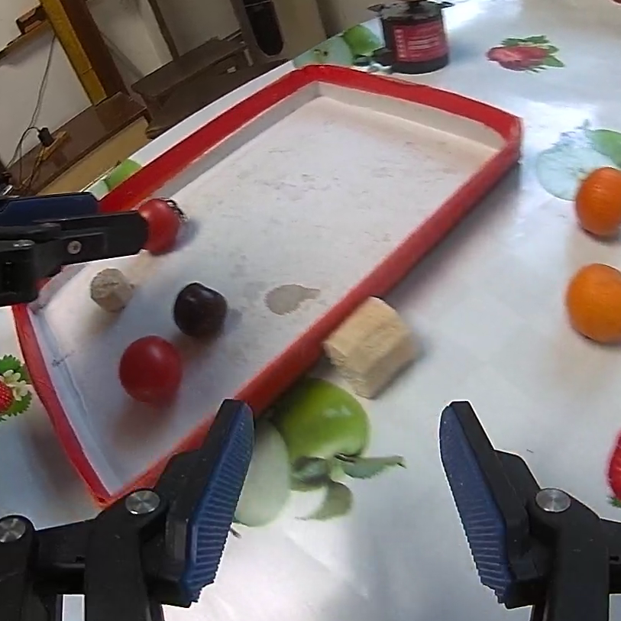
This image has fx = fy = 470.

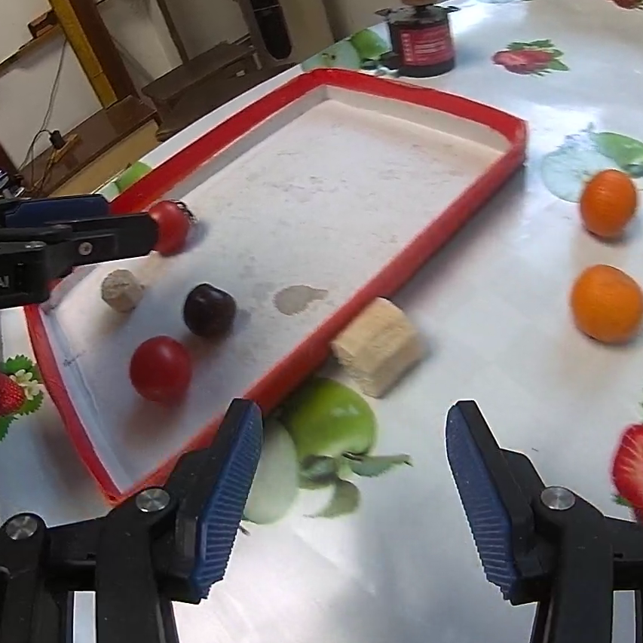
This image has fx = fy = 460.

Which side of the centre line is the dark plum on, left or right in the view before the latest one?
left

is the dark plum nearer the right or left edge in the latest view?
left

